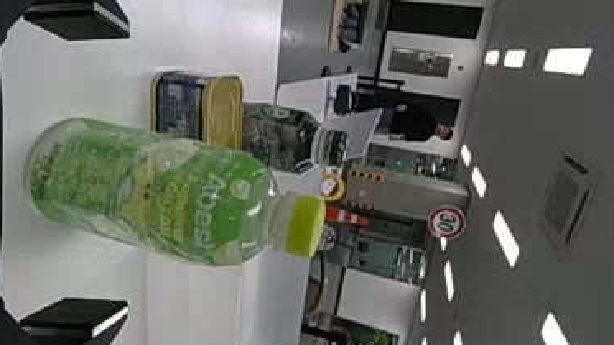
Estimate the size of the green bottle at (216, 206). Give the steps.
True size ~ 15.6 cm
Edge pixels: (29, 160), (320, 233)
Size in the image = sqrt((320 - 29)**2 + (233 - 160)**2) = 300 px
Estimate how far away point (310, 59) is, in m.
4.222
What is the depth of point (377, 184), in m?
8.419
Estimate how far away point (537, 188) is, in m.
4.414
